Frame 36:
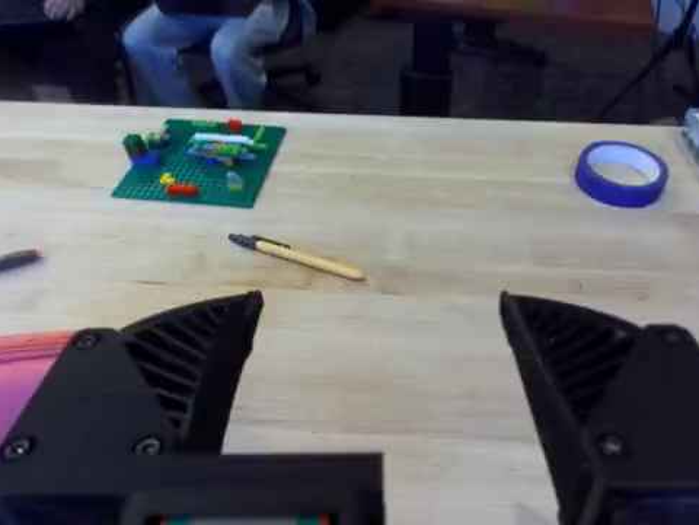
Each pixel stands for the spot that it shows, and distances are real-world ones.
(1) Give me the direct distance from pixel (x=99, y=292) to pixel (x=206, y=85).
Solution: 171.9cm
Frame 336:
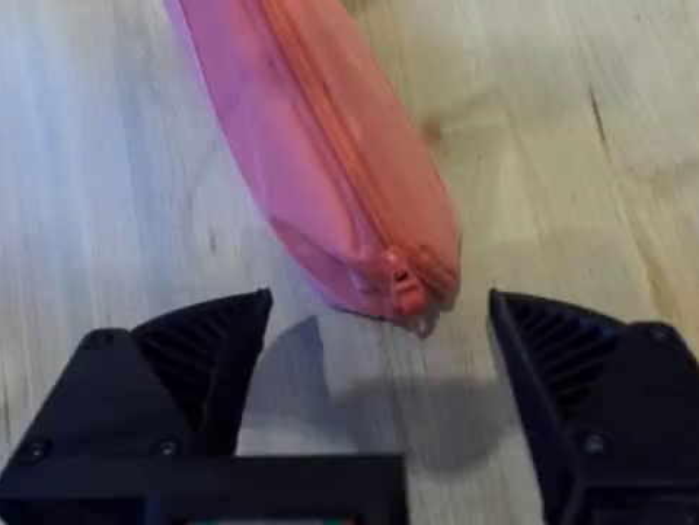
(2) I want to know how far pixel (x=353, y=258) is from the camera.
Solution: 19.9cm
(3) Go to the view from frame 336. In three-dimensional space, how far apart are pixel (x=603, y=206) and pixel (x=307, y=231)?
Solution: 15.2cm
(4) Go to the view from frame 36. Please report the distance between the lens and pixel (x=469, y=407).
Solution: 41.2cm
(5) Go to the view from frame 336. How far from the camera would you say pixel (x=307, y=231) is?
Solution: 21.7cm
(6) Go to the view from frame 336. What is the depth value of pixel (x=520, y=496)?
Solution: 25.1cm
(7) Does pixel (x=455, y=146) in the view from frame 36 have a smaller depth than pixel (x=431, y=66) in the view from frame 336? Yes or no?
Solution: no
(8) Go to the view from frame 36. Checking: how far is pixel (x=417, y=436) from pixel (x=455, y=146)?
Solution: 38.8cm
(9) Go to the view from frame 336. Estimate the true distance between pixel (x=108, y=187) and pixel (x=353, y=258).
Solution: 17.2cm
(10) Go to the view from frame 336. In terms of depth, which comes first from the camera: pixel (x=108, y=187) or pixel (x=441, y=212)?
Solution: pixel (x=441, y=212)
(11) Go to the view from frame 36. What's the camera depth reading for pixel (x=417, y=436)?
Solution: 39.8cm
